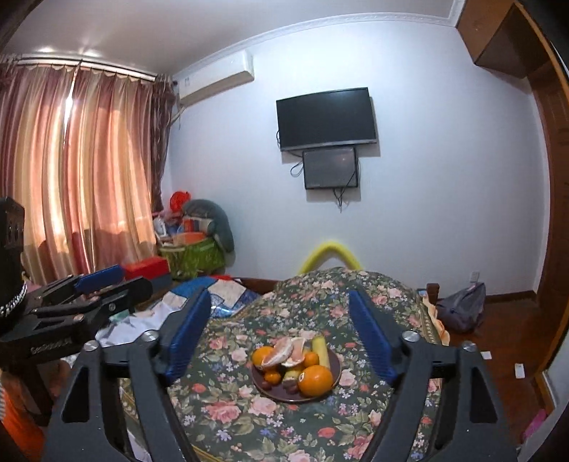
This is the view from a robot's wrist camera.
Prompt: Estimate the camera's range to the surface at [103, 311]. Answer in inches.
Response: 3.8

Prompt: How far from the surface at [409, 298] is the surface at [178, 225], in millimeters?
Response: 1869

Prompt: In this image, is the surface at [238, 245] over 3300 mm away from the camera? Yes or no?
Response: No

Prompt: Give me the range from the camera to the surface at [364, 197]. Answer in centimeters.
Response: 154.3

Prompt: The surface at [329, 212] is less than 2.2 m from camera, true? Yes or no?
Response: Yes

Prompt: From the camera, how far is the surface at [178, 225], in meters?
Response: 1.876

